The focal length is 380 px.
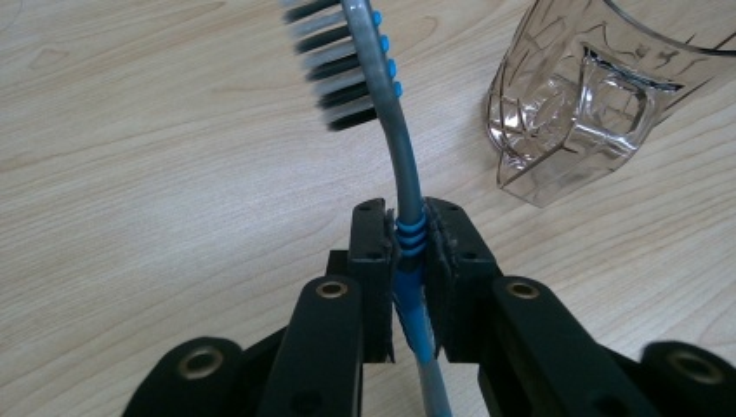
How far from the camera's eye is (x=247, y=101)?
20.9cm

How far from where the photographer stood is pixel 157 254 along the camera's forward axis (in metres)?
0.182

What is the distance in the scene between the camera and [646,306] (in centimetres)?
18.6

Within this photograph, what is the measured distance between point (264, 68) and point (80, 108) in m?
0.101

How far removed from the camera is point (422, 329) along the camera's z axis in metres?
0.105

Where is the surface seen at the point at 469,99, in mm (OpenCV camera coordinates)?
(58, -63, 216)

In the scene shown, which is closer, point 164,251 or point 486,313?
point 486,313

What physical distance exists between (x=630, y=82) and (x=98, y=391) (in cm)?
23.9

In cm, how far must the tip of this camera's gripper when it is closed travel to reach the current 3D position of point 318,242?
8.2

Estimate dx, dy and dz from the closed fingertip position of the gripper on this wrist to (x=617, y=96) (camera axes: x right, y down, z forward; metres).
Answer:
(0.070, -0.043, 0.005)

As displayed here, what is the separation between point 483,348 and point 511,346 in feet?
0.052

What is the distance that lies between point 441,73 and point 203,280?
0.561 ft

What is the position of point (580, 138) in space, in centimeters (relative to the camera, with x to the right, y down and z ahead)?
(6.8, -2.3, 12.0)

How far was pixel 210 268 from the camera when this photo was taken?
0.593 ft

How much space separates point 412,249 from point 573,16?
0.097 meters

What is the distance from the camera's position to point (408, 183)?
0.300ft

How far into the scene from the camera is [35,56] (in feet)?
0.689

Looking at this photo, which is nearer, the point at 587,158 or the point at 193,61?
the point at 587,158

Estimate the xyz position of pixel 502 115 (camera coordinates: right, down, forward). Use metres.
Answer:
(0.067, -0.047, 0.188)

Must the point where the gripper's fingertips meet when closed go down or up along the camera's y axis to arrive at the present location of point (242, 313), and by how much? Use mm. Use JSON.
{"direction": "down", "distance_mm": 41}

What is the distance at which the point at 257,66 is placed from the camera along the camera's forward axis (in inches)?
8.47

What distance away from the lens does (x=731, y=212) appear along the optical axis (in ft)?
0.665

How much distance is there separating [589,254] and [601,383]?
0.164 m

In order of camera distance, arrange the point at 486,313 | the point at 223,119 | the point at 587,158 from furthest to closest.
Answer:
the point at 223,119 → the point at 587,158 → the point at 486,313

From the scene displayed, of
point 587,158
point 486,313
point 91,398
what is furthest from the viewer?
point 91,398

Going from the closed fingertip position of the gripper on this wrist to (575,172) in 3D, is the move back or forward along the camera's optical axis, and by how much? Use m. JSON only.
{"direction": "forward", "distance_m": 0.019}
